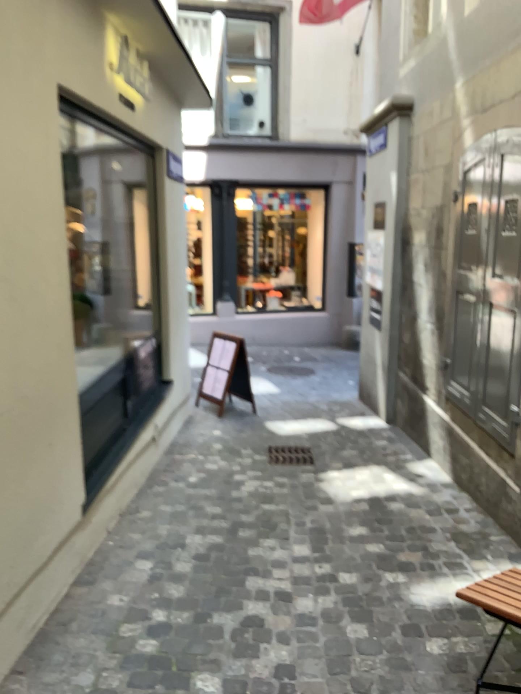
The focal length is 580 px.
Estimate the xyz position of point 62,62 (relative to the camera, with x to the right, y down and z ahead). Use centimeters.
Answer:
(-84, -119, 246)

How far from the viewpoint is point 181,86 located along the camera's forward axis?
4539 mm

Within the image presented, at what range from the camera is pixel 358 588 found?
2686mm

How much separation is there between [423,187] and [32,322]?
3.46 meters

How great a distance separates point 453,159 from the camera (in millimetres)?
3951

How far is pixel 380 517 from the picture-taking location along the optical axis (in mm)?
3441

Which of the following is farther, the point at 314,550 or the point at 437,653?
the point at 314,550

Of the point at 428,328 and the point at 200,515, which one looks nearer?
the point at 200,515

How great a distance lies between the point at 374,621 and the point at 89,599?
1.22 meters

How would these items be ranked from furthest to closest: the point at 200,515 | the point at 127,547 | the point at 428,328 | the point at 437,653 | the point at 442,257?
the point at 428,328
the point at 442,257
the point at 200,515
the point at 127,547
the point at 437,653

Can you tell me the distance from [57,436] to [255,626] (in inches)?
44.6

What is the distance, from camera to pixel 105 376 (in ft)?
12.1

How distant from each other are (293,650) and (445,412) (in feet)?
7.45

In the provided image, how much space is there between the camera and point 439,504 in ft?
11.8

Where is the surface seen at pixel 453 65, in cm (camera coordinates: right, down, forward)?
(130, -191, 398)

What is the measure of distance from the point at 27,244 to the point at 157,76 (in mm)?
2530

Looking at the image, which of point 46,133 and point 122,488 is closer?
point 46,133

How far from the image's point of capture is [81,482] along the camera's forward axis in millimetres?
2760

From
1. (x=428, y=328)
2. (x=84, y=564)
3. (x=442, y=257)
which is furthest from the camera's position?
(x=428, y=328)

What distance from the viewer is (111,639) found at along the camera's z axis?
7.46 ft

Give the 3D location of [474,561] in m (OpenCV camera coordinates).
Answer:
(1.03, 1.05, 2.83)

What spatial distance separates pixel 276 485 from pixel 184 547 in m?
1.11

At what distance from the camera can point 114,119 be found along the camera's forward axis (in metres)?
3.24
